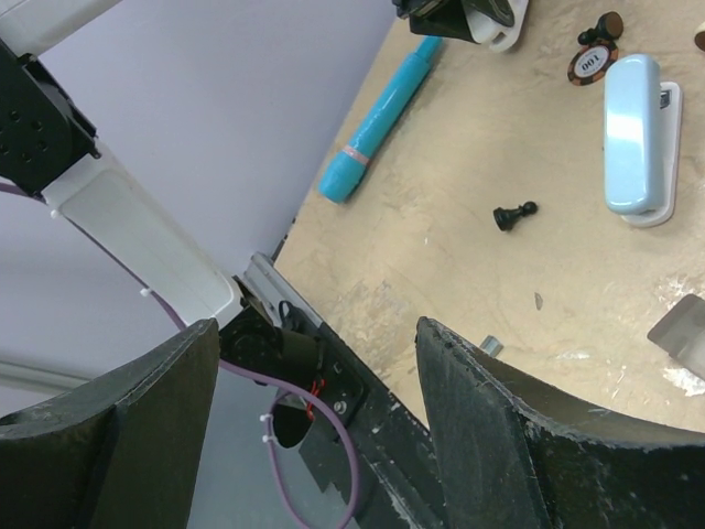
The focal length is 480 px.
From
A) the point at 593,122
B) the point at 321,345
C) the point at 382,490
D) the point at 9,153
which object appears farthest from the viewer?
the point at 321,345

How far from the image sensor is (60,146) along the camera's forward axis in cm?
32.1

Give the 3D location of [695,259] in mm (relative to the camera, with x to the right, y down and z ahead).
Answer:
(209, -3, 305)

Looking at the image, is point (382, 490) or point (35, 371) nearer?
point (382, 490)

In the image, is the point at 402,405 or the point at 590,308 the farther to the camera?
the point at 402,405

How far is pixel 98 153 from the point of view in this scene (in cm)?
34.8

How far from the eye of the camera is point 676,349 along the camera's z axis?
0.293m

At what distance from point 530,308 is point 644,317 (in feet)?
0.267

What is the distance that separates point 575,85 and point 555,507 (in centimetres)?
42.5

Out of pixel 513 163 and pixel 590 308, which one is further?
pixel 513 163

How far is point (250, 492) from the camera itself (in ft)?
1.898

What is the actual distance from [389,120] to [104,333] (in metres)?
0.537

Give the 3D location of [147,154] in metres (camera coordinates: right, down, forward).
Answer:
(-0.295, -0.157, 0.667)

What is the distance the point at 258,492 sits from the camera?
0.567 metres

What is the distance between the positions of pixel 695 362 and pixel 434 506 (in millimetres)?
212

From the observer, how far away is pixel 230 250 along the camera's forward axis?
0.779 metres

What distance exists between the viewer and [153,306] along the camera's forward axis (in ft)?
2.442

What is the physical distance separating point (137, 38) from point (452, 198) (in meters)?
0.465

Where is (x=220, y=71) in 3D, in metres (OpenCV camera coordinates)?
(-0.189, -0.277, 0.674)

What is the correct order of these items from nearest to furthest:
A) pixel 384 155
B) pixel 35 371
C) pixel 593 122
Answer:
pixel 593 122 → pixel 384 155 → pixel 35 371

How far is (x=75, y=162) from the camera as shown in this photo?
338mm

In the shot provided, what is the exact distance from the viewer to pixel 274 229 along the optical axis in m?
0.800

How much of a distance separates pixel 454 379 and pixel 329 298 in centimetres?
48.7
